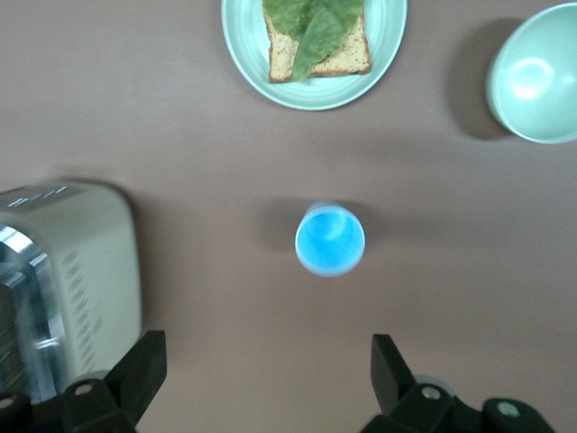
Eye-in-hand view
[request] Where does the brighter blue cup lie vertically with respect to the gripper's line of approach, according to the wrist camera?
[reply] 1 centimetre up
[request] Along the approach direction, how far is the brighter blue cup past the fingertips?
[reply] Around 30 centimetres
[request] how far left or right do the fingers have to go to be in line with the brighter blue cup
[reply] 6 centimetres right
